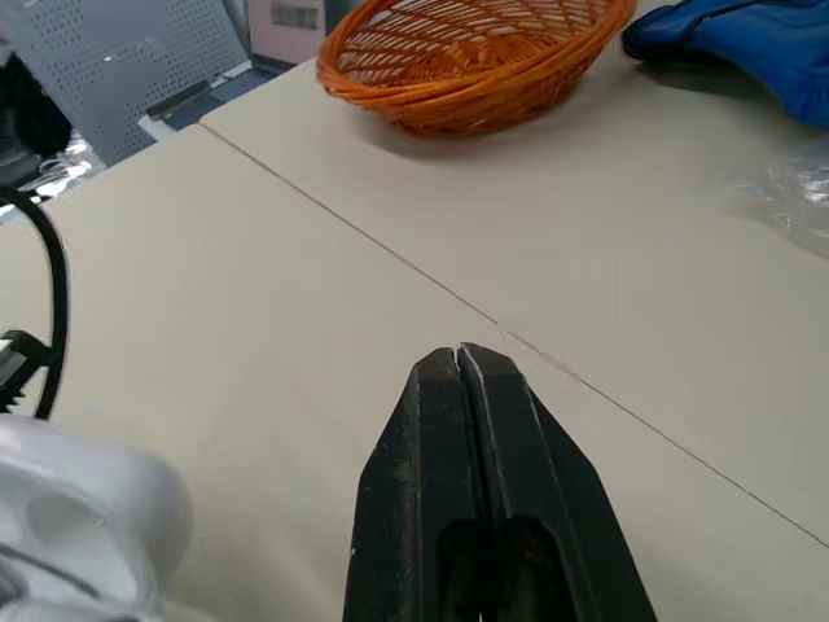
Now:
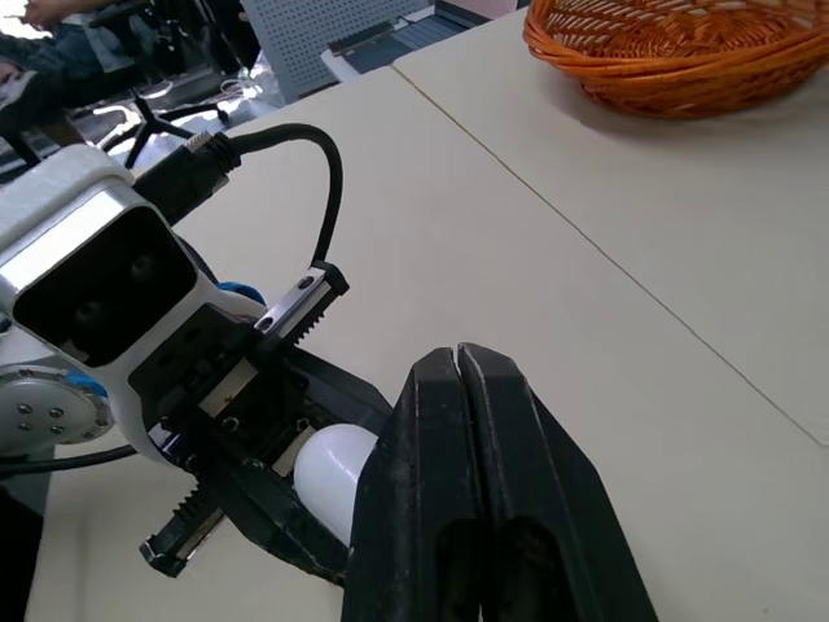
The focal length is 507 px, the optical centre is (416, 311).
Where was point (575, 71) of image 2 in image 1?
[369, 104]
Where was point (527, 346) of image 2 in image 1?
[363, 388]
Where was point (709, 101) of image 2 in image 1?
[497, 115]
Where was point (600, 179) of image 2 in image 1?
[414, 203]
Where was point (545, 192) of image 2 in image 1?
[364, 225]
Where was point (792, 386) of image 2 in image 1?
[610, 369]
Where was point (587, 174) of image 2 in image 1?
[401, 200]
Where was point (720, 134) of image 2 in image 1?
[514, 143]
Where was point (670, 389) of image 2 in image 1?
hidden
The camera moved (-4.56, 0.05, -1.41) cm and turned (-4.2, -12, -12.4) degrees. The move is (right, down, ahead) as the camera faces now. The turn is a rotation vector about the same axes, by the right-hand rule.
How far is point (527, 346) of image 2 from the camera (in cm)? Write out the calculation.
Same point in image 1: (363, 388)
Lens distortion: small
Corrected for the turn = (363, 388) rotated by (4.2, 12, 12.4) degrees = (458, 349)
Disparity in x = 458 - 527 = -69 px
Pixels from centre = 458 - 416 = 42 px
Depth = (focal length · move right - pixels from centre · move ahead) / disparity = (507 · (-4.56) - 42 · (-1.41)) / (-69) = (-2311.92 - (-59.22)) / (-69) = -2252.7 / (-69) = 32.6 cm
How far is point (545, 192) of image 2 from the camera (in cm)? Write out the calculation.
Same point in image 1: (364, 225)
Lens distortion: small
Corrected for the turn = (364, 225) rotated by (4.2, 12, 12.4) degrees = (494, 188)
Disparity in x = 494 - 545 = -51 px
Pixels from centre = 494 - 416 = 78 px
Depth = (focal length · move right - pixels from centre · move ahead) / disparity = (507 · (-4.56) - 78 · (-1.41)) / (-51) = (-2311.92 - (-109.98)) / (-51) = -2201.94 / (-51) = 43.2 cm
